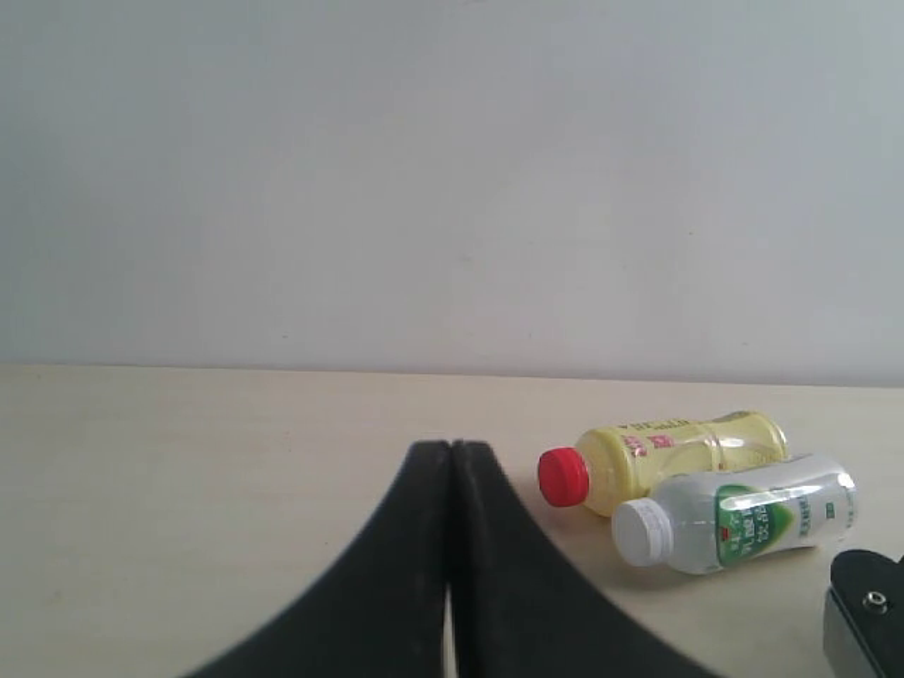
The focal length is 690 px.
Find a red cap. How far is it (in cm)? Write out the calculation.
Location: (562, 476)
Edges: (563, 448), (563, 506)
Apparent span = 506 - 448 = 58 px
Actual span ~ 4.0 cm
Distance = focal length * actual span / apparent span = 690 * 4.0 / 58 = 47.6 cm
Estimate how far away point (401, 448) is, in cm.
57.9
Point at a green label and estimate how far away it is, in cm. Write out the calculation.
Location: (752, 523)
Edges: (753, 489), (756, 554)
Apparent span = sqrt((756 - 753)**2 + (554 - 489)**2) = 65 px
Actual span ~ 4.1 cm
Distance = focal length * actual span / apparent span = 690 * 4.1 / 65 = 43.5 cm
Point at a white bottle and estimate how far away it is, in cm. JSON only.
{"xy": [701, 523], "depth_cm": 43.6}
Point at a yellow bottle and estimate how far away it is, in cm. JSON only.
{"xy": [613, 466], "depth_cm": 48.9}
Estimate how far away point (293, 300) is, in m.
0.683
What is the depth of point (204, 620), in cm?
38.9
